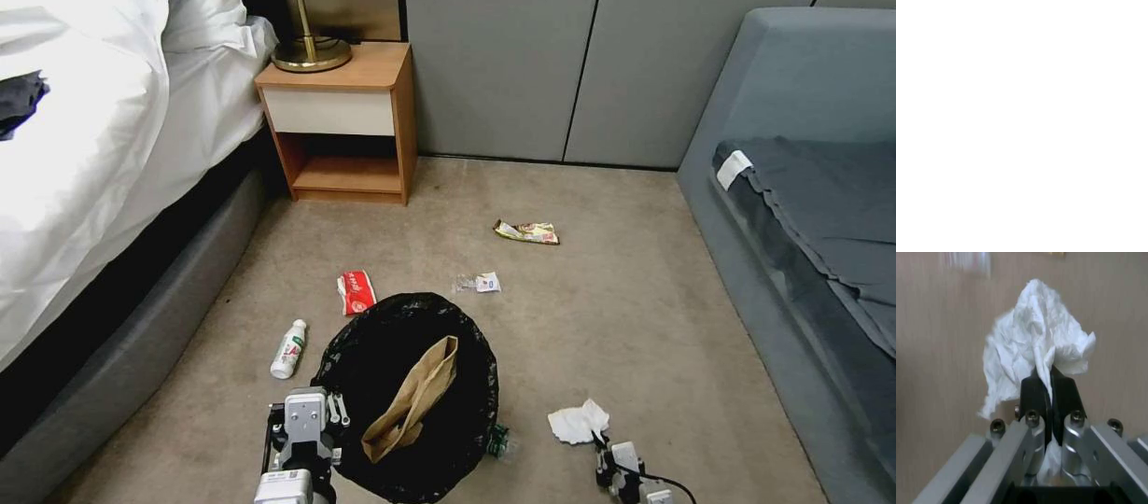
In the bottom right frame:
Relative to the camera, the spot at pixel (1137, 266) sits at a depth of 0.368 m.
Relative to the camera, the crumpled tissue located at (1035, 343) sits at a depth of 0.138 m.
Relative to the camera, the spot at pixel (1063, 330) sits at a depth of 0.147 m.
Relative to the camera, the spot at pixel (1041, 358) sits at a depth of 0.132 m.
Relative to the camera, the spot at pixel (915, 265) sits at a depth of 0.310 m.
